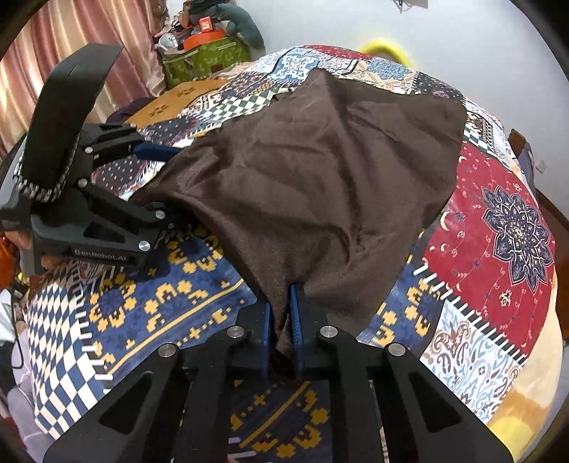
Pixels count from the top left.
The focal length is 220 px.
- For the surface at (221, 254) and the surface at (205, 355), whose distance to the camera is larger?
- The surface at (221, 254)
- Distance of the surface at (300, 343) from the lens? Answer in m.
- 0.075 meters
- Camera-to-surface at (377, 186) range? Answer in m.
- 0.148 meters
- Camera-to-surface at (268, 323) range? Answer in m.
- 0.089 meters
